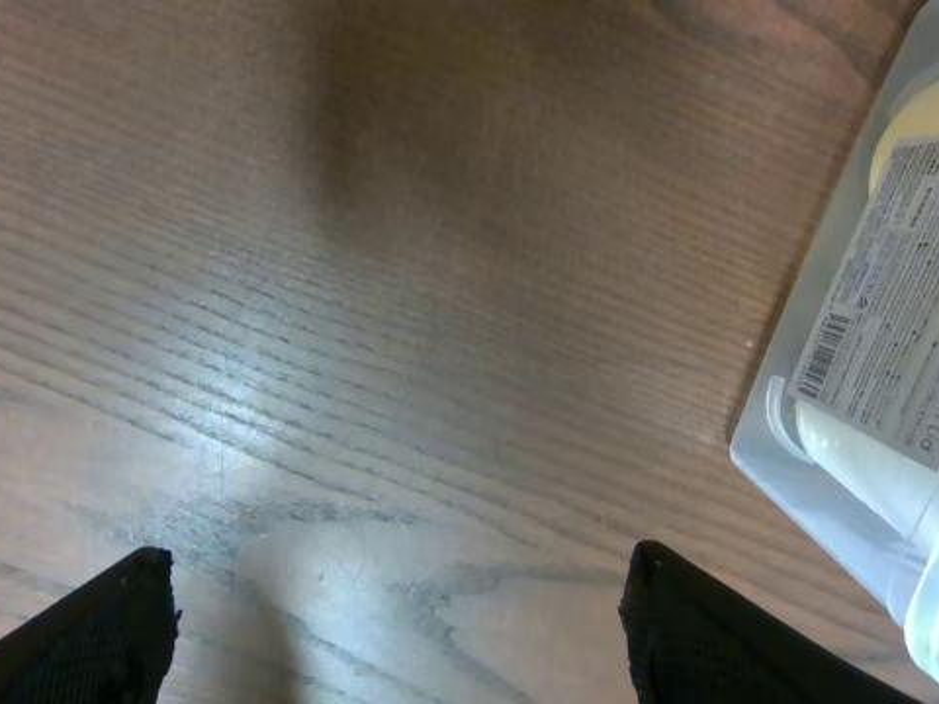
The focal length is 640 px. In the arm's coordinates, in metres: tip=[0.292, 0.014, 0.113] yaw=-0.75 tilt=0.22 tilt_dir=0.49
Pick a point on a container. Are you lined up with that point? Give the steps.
Container: at (918, 573)
Going straight down, the gripper lands at: (359, 364)
Offset right in the image ~ 0.128 m
Offset up in the image ~ -0.028 m
Image right, in the arm's axes = (cos(yaw), sin(yaw)) = (cos(-0.75), sin(-0.75)) = (0.732, -0.682)
Image up, in the arm's axes = (-sin(yaw), cos(yaw)) = (0.682, 0.732)
Move = offset right * image right + offset up * image up = 0.128 * (0.732, -0.682) + (-0.028) * (0.682, 0.732) = (0.075, -0.108) m
New position = tip + move = (0.292, 0.014) + (0.075, -0.108) = (0.367, -0.094) m
Distance to move = sqrt(0.075**2 + (-0.108)**2) = 0.131 m
Lined up (within 0.02 m)? 0.131 >= 0.02, so no
